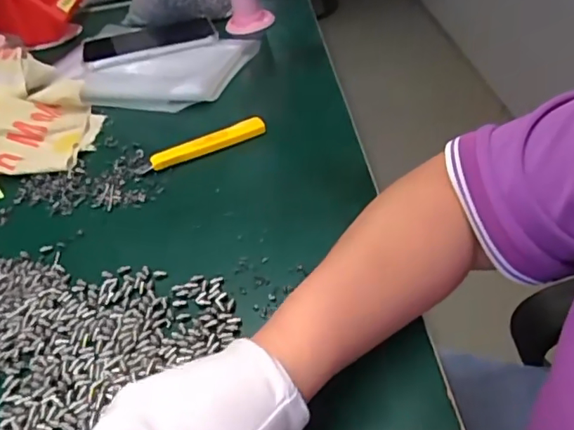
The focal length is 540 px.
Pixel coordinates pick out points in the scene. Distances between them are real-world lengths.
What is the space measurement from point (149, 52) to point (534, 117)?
1.615 ft

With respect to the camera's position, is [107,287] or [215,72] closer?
[107,287]

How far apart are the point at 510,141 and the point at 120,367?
28.8 cm

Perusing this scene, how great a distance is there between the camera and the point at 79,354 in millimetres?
367

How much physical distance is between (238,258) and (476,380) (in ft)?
0.847

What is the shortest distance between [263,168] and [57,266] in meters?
0.196

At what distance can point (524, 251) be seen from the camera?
333mm

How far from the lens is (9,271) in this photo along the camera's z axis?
43.9cm

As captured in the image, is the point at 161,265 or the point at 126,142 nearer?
the point at 161,265

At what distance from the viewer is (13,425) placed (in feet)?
1.094

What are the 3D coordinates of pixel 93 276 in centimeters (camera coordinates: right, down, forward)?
(-15.0, 4.7, 42.2)

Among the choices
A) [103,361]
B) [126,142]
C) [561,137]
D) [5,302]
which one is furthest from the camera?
[126,142]

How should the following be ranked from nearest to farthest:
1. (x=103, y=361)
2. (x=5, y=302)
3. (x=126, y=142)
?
(x=103, y=361) → (x=5, y=302) → (x=126, y=142)

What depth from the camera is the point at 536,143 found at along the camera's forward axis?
0.316 meters

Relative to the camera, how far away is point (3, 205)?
511 mm

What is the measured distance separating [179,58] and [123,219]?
0.864ft

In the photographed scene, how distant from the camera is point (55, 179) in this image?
1.729 feet

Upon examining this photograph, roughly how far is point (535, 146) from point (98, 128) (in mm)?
461

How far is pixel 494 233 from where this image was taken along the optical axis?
1.070 feet

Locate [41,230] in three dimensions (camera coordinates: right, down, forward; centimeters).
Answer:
(-21.3, 1.3, 47.4)

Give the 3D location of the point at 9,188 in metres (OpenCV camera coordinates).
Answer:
(-0.269, -0.026, 0.529)

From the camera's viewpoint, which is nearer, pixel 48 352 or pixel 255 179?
pixel 48 352

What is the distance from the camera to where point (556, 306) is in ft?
1.690
